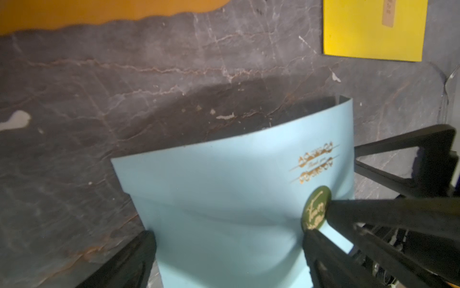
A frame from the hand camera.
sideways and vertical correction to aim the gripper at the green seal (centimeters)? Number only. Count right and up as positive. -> (+5.4, +0.5)
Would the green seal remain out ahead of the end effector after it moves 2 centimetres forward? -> No.
